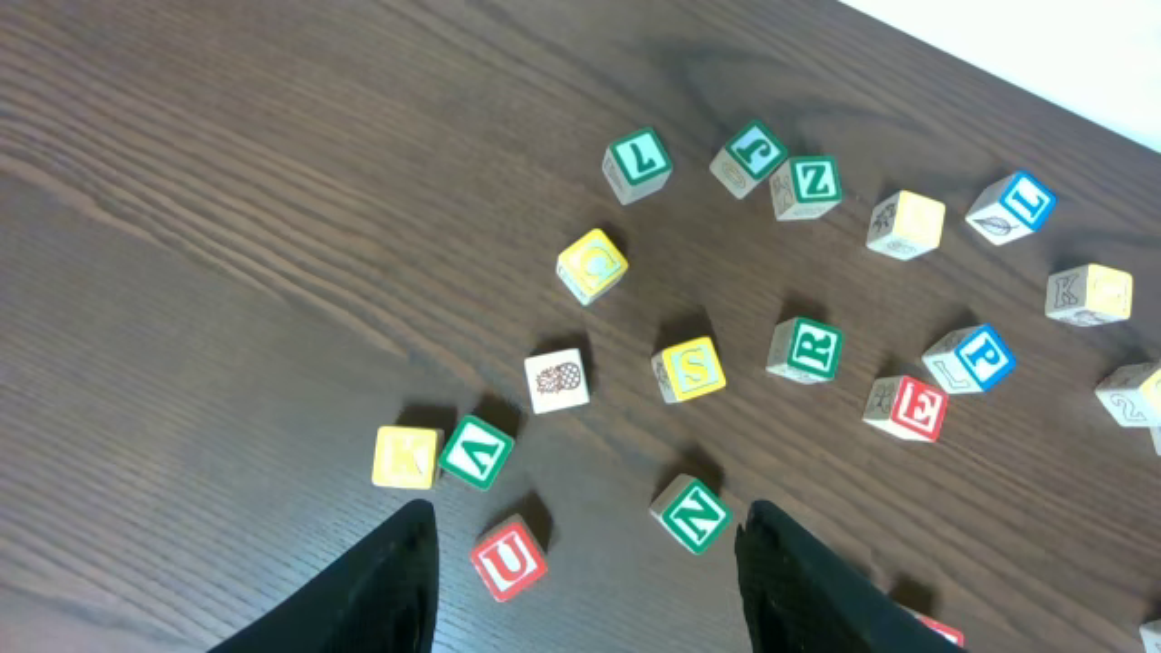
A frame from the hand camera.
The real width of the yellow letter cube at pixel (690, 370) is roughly 34 millimeters.
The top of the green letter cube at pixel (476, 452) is 31 millimeters above the table.
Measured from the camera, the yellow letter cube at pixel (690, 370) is 327 millimeters away.
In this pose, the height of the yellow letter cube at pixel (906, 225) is 31 millimeters.
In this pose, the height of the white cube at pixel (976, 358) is 31 millimeters.
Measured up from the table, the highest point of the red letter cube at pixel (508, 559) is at 30 millimeters.
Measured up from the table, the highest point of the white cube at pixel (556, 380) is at 31 millimeters.
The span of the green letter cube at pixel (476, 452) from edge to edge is 31 millimeters.
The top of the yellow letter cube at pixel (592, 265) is 32 millimeters above the table.
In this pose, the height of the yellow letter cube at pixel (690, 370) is 31 millimeters.
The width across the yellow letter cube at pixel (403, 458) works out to 32 millimeters.
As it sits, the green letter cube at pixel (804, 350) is 31 millimeters tall.
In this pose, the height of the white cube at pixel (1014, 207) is 31 millimeters.
